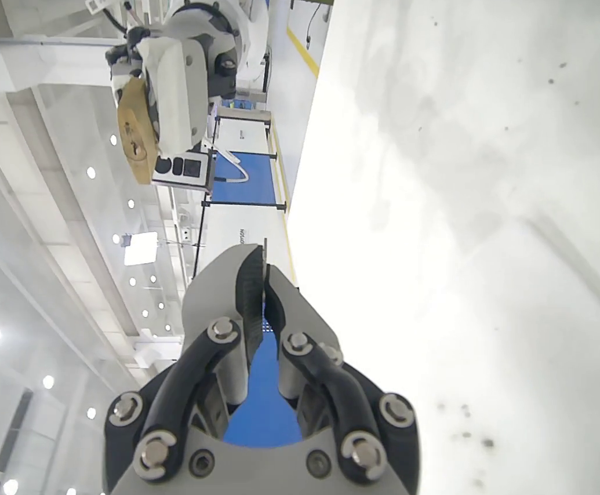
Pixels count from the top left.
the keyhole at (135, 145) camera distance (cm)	14
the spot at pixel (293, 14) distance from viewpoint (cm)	391
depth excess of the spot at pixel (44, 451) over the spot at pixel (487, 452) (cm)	300
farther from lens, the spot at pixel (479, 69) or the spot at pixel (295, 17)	spot at pixel (295, 17)
